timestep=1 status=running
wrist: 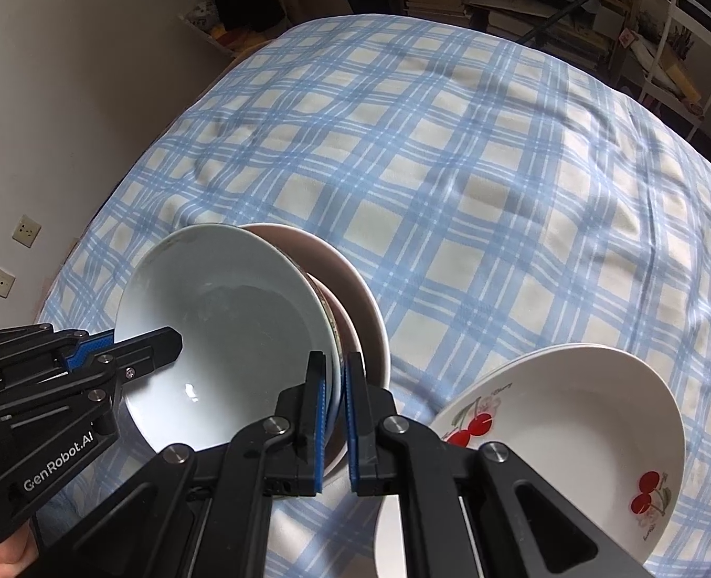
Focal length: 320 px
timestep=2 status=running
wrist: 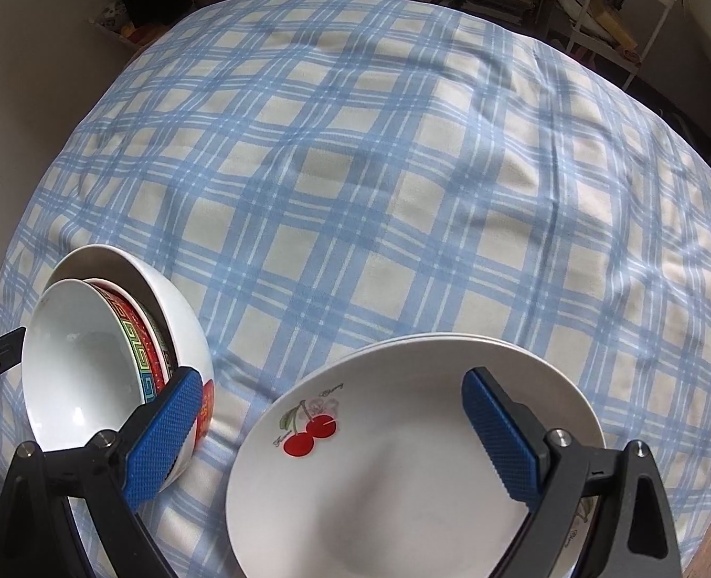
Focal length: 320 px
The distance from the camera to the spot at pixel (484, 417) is 9.3 centimetres.
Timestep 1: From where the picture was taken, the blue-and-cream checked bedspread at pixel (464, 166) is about 20.7 centimetres away.
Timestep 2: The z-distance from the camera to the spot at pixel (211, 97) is 21.3 centimetres.
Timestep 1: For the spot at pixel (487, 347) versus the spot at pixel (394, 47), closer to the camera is the spot at pixel (487, 347).
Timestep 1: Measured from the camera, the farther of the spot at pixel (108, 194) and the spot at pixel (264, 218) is the spot at pixel (108, 194).
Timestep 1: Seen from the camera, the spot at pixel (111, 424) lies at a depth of 8.1 centimetres.
